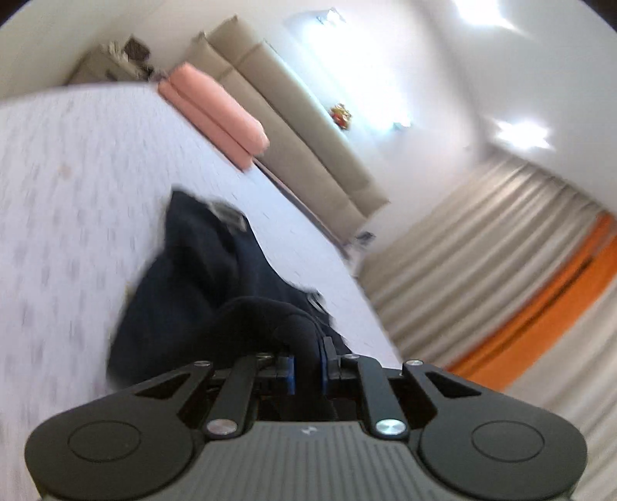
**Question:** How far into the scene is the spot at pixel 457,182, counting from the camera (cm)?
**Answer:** 260.1 cm

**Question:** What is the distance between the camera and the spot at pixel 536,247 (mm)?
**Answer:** 1731 mm

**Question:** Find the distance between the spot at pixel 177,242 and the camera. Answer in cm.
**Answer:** 35.0 cm

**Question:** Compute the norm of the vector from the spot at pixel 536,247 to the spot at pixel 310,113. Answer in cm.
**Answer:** 195.6 cm

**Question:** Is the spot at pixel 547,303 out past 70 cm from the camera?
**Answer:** Yes

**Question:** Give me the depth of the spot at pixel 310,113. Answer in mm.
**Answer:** 1747 mm

